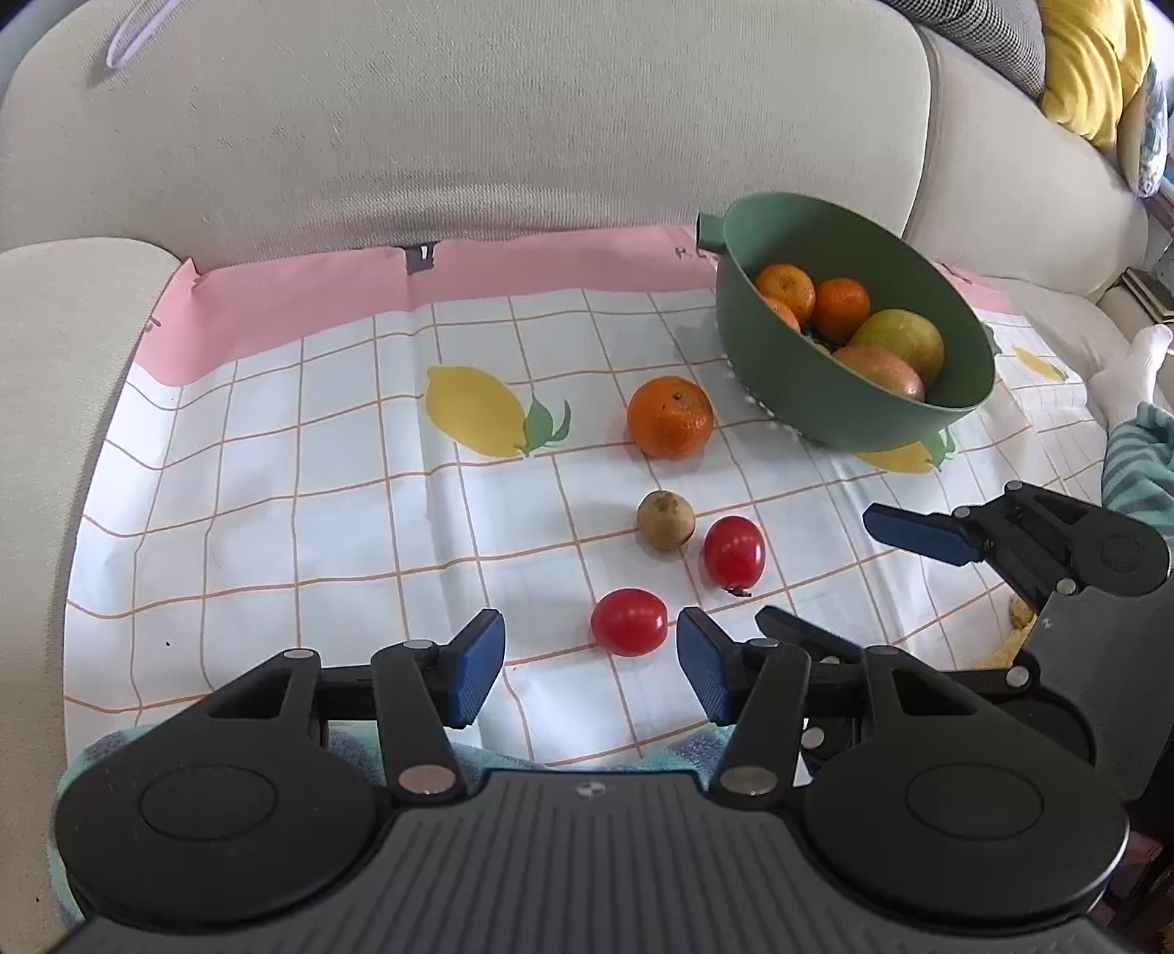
[request] What's the distance between the backrest at [478, 110] and the green bowl at [807, 396]? (Unit: millimeters) A rough figure will do.
[reply] About 318 millimeters
[request] How wide is the small brown fruit at [664, 519], so I know how far to open the claw? (Unit: millimeters) A rough figure will do.
[reply] About 28 millimeters
[request] What's the range from the camera to the small brown fruit at [664, 519]? (Unit: millimeters) A rough figure will do.
[reply] About 250 millimeters
[request] Say which is more distant from the camera: the mat at [293, 478] or the backrest at [478, 110].
[reply] The backrest
